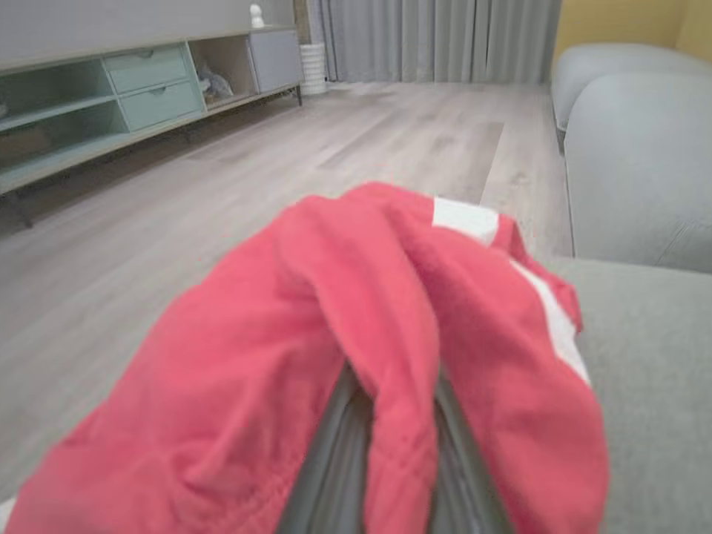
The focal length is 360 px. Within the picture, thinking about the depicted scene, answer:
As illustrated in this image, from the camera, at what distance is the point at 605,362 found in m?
0.187

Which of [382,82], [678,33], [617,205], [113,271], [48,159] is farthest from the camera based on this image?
[382,82]

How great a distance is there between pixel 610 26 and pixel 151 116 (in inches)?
101.26

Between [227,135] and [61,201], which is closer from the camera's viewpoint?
[61,201]

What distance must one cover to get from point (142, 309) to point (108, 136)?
1.107m

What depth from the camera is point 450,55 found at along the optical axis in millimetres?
3109

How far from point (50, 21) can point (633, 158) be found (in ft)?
7.197

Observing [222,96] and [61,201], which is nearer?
[61,201]

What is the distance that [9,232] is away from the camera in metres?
1.357

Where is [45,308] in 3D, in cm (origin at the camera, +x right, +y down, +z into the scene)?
(-78.6, 10.7, 96.4)

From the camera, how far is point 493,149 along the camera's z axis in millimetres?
1649

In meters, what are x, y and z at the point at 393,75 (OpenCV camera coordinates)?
(0.349, -1.769, 3.379)

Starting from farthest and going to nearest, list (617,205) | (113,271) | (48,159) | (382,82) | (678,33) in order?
(382,82) > (678,33) > (48,159) > (113,271) > (617,205)

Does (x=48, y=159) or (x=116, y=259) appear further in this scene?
(x=48, y=159)

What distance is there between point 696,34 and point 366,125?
1.713 meters

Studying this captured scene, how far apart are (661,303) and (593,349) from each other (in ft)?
0.257

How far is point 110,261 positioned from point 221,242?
32.1 centimetres

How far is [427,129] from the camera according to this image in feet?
6.528

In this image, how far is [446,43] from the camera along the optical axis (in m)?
3.077

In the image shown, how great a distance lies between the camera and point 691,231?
1.279ft

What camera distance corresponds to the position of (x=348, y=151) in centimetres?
178.2

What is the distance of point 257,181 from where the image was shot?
5.104ft

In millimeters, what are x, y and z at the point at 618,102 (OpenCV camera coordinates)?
(640, -405, 830)
